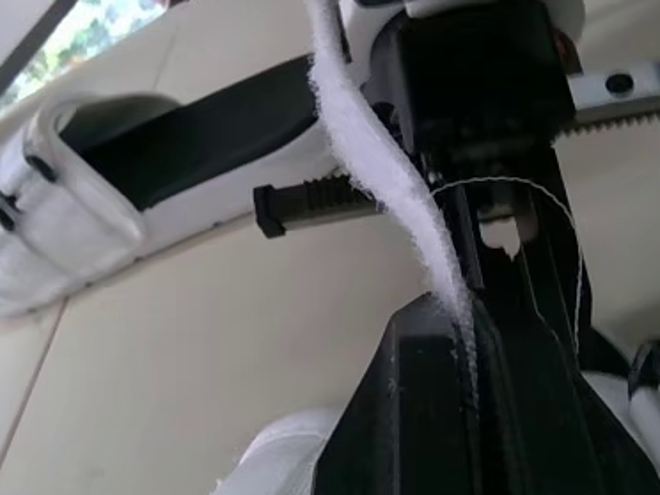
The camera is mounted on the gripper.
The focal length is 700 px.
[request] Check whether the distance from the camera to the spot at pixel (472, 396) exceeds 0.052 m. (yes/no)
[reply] yes
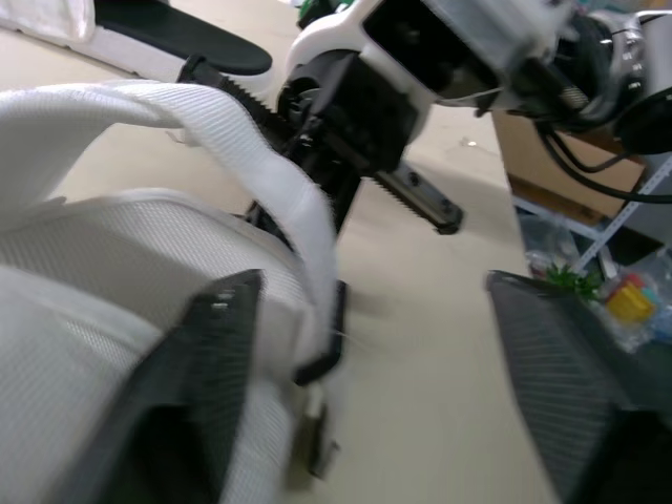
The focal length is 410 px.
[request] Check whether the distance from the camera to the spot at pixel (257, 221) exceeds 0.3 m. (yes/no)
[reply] no
